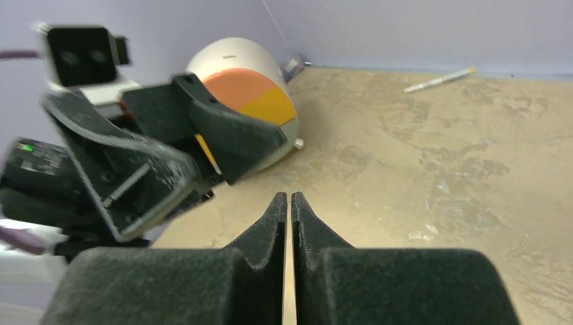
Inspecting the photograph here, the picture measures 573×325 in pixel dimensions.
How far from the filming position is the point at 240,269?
3.7cm

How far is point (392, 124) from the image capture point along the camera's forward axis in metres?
0.573

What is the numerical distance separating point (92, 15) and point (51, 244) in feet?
1.659

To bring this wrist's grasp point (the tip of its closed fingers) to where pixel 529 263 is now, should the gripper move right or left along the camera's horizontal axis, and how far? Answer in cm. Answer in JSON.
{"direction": "right", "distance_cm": 28.3}

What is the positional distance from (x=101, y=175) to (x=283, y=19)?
2.478ft

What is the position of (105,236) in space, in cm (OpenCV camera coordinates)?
(-17.3, 6.5, 26.9)

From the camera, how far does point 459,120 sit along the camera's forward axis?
1.652ft

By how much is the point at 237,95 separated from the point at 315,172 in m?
0.215

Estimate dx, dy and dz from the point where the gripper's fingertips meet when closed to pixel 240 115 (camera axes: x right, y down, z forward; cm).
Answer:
(-3.2, -5.0, 4.5)

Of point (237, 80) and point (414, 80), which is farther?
point (414, 80)

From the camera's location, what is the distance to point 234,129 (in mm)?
197

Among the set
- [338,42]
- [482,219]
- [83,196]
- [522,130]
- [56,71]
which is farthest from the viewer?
[338,42]

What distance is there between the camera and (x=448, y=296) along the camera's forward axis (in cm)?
3.1

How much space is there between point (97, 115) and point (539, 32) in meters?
0.604

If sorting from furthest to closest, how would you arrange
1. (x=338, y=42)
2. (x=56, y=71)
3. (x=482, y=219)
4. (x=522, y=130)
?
(x=338, y=42)
(x=522, y=130)
(x=482, y=219)
(x=56, y=71)

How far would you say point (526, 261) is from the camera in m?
0.343

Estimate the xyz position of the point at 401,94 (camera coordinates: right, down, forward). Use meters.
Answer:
(0.229, -0.151, 0.611)

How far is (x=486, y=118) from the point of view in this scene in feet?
1.575

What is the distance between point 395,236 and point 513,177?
0.600 feet

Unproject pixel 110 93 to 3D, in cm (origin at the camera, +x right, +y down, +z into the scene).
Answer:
(-13.6, -5.5, 21.7)

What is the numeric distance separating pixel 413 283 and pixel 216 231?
2.132 ft

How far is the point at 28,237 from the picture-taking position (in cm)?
26.4

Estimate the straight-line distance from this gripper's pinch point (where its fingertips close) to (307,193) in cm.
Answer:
43.1

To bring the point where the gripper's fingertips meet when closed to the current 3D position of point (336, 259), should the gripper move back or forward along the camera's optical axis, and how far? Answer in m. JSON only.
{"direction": "back", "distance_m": 0.116}

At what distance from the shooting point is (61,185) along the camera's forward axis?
0.753 feet

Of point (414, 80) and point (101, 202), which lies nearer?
point (101, 202)

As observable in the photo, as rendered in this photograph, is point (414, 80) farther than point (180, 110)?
Yes
